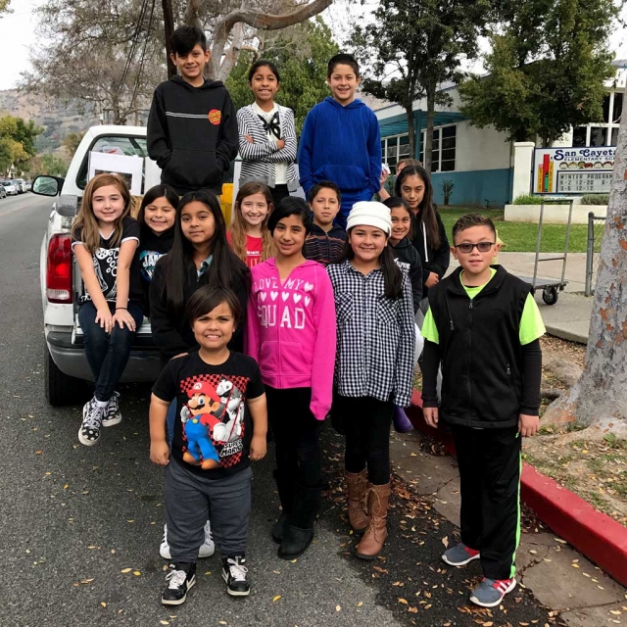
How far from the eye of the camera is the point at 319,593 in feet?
8.55

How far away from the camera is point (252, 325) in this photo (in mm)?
2857

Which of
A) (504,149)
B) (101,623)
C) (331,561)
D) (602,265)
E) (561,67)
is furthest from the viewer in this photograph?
(504,149)

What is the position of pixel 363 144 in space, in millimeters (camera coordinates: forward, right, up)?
(4301, 349, 1168)

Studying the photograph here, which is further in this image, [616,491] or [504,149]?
[504,149]

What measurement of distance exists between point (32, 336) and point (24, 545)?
13.9 feet

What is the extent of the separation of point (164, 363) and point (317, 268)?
34.5 inches

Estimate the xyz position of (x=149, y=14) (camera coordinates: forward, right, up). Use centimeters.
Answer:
(2048, -540, 985)

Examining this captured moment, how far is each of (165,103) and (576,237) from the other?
1267cm

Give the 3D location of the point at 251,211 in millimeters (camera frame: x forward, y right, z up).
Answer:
(3342, -334, 550)

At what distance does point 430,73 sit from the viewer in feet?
73.4

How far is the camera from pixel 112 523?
122 inches

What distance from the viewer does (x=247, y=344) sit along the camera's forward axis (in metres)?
2.89

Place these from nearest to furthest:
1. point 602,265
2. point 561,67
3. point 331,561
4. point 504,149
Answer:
point 331,561 < point 602,265 < point 561,67 < point 504,149

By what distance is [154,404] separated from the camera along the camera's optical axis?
8.27ft

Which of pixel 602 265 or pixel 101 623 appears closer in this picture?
pixel 101 623

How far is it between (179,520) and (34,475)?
4.87ft

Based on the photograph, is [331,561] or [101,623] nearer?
[101,623]

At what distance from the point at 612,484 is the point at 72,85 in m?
35.1

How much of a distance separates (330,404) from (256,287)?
2.07 ft

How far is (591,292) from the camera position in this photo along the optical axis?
8.29 m

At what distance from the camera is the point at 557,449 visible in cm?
365

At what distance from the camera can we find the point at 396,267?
2.90 metres
